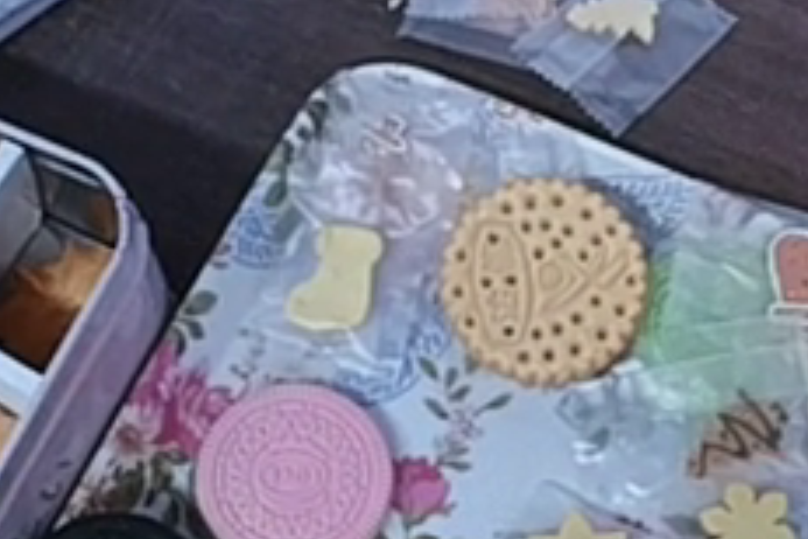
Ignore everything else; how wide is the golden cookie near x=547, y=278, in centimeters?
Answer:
5 cm.
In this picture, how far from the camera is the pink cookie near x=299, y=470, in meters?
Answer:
0.26 m.
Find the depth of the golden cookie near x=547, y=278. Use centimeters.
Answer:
27 cm.
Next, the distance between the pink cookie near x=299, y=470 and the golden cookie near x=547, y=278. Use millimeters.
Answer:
71 mm.
